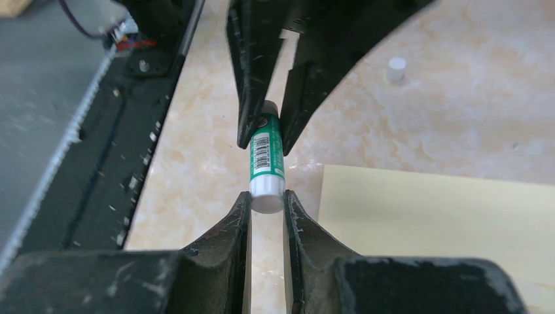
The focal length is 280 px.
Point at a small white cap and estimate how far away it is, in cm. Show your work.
Pixel: (398, 63)
Edge pixels: (393, 82), (398, 57)
Size in the image = √((398 - 393)² + (82 - 57)²) = 25 px
Actual size ≈ 2.9 cm
Depth = focal length × actual size / size in the image = 280 × 2.9 / 25 = 32.5 cm
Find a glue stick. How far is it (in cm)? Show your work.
Pixel: (266, 148)
Edge pixels: (250, 157), (283, 157)
Size in the image = 283 - 250 = 33 px
Actual size ≈ 1.8 cm
Depth = focal length × actual size / size in the image = 280 × 1.8 / 33 = 15.3 cm
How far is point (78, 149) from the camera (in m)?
0.352
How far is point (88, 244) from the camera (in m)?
0.294
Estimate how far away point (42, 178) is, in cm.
33.8
